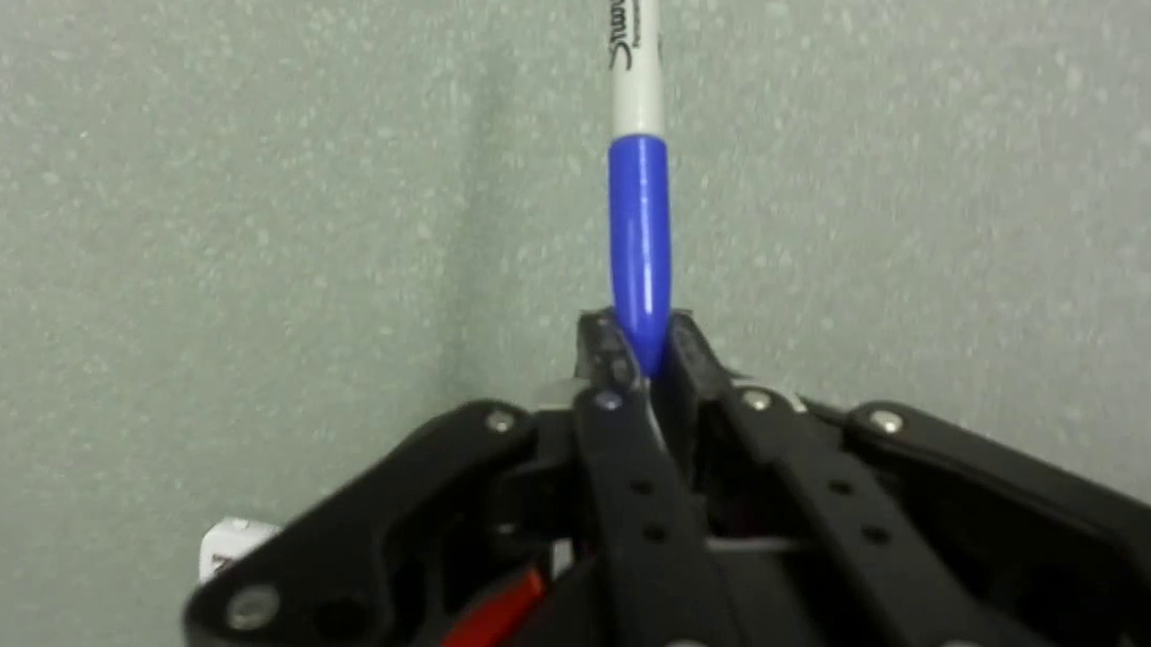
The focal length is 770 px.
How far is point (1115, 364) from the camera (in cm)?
30.0
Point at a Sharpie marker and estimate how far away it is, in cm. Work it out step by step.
Pixel: (640, 205)
Edge pixels: (613, 132), (663, 131)
Apparent size = sqrt((663 - 613)^2 + (132 - 131)^2) = 50 px
Actual size ≈ 1.1 cm
Distance = focal length * actual size / apparent size = 770 * 1.1 / 50 = 16.9 cm
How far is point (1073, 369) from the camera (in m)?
0.304
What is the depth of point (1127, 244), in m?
0.288
